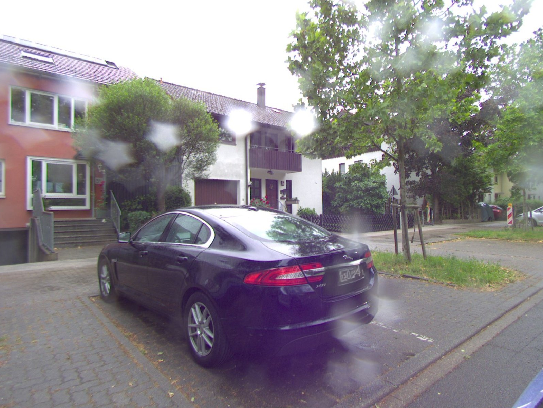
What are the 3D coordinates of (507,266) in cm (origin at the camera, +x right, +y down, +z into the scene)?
(524, 134, 732)

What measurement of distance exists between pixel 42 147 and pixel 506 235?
1990 cm

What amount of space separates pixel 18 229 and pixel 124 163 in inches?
249

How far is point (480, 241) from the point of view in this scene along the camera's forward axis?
12943 mm

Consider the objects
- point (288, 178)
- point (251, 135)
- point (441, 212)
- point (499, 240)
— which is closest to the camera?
point (499, 240)

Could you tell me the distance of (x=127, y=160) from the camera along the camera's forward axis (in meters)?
11.1

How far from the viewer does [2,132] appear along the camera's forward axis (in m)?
13.4

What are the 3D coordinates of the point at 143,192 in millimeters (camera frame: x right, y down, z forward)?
(-5314, -469, 14234)

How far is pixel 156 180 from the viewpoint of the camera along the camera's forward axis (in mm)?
12635

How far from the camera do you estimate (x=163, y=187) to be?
41.1 feet

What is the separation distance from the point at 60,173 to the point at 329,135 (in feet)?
39.8

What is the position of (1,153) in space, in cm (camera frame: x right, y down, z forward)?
(-1043, -188, 1344)

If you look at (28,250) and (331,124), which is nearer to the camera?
(331,124)

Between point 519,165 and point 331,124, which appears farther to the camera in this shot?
point 519,165

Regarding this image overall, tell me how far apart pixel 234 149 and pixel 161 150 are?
6.01 m

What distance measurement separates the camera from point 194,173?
1301cm

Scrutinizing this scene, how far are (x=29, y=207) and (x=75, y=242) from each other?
160 inches

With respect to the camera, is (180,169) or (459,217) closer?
(180,169)

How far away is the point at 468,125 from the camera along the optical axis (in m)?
21.5

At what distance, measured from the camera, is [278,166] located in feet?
61.1

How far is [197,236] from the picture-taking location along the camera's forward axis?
11.6ft

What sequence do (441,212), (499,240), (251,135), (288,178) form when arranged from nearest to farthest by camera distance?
1. (499,240)
2. (251,135)
3. (288,178)
4. (441,212)

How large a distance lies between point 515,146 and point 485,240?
4761 millimetres
